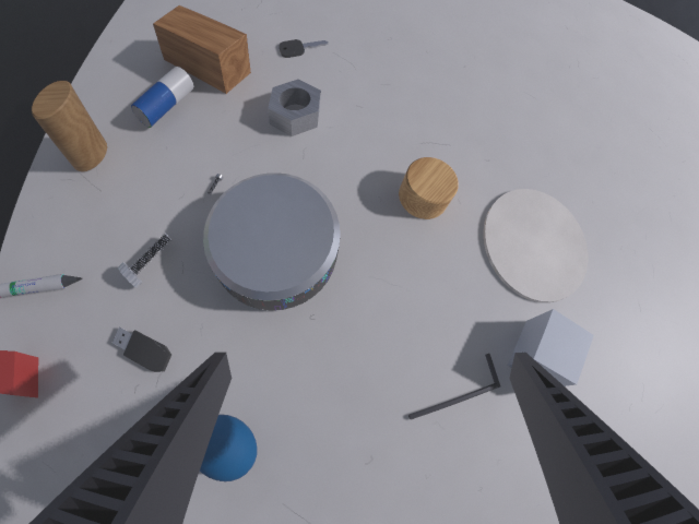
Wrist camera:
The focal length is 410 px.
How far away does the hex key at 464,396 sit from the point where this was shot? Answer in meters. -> 0.249 meters
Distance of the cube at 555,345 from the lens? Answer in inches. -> 9.1 inches
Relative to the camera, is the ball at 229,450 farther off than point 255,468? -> no
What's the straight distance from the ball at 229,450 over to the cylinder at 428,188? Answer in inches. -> 8.1 inches
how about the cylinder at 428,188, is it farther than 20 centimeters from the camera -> yes
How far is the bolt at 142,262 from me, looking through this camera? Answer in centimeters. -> 25.1 centimeters
